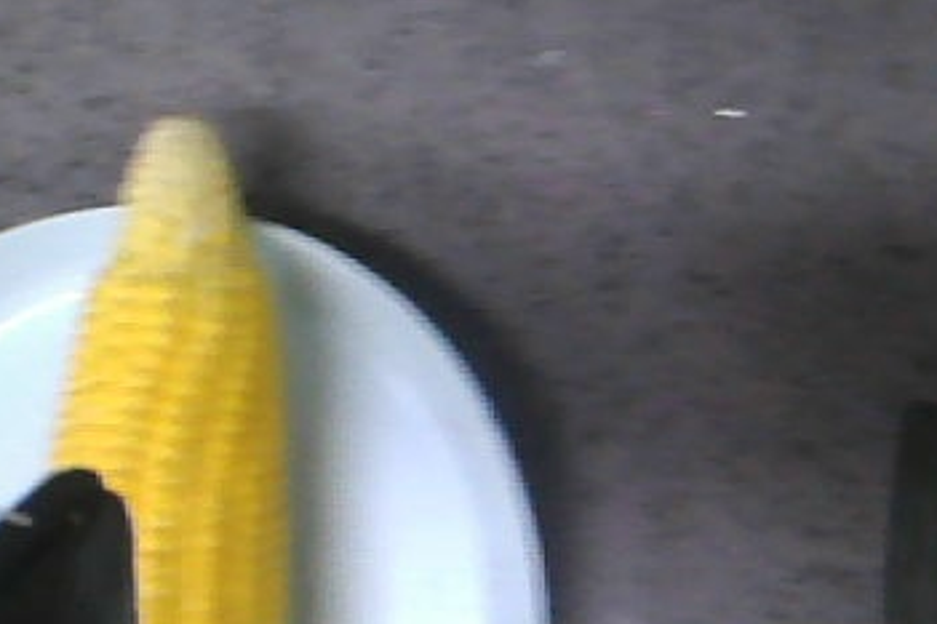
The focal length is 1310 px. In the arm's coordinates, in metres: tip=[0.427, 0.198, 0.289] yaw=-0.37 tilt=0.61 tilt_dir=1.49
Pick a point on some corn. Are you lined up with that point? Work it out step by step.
Corn: at (172, 412)
Going straight down, the gripper lands at: (682, 518)
Offset right in the picture ≈ -0.088 m
Offset up in the picture ≈ 0.022 m
Picture right, in the arm's axes = (cos(yaw), sin(yaw)) = (cos(-0.37), sin(-0.37)) = (0.932, -0.362)
Picture up, in the arm's axes = (-sin(yaw), cos(yaw)) = (0.362, 0.932)
Move = offset right × picture right + offset up × picture up = -0.088 × (0.932, -0.362) + 0.022 × (0.362, 0.932) = (-0.074, 0.052) m
Target = tip + move = (0.427, 0.198) + (-0.074, 0.052) = (0.353, 0.250) m
Distance to move = √((-0.074)² + 0.052²) = 0.090 m
Lined up (within 0.02 m)? 0.090 ≥ 0.02, so no
